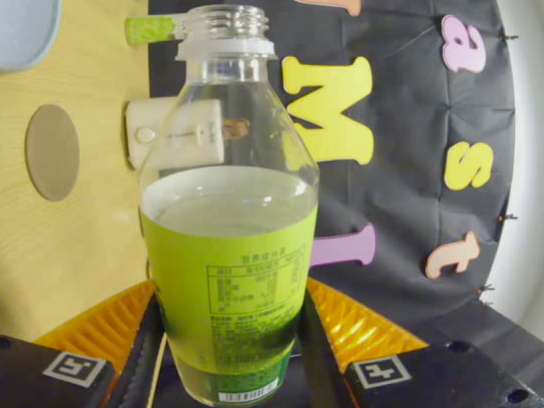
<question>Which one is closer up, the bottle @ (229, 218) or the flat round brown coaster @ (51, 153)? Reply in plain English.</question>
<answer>The bottle, by the look of it.</answer>
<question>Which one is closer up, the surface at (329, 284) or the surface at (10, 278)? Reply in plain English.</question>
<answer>The surface at (10, 278), by the look of it.</answer>
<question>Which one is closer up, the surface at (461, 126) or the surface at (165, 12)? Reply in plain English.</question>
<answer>The surface at (165, 12), by the look of it.</answer>
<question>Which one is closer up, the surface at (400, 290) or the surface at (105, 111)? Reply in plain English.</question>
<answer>The surface at (105, 111), by the look of it.</answer>
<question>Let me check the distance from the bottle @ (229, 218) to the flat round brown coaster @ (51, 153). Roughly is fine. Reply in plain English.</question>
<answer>They're about 32 cm apart.</answer>
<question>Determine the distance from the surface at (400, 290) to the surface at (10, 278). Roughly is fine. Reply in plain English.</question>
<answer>About 115 cm.</answer>
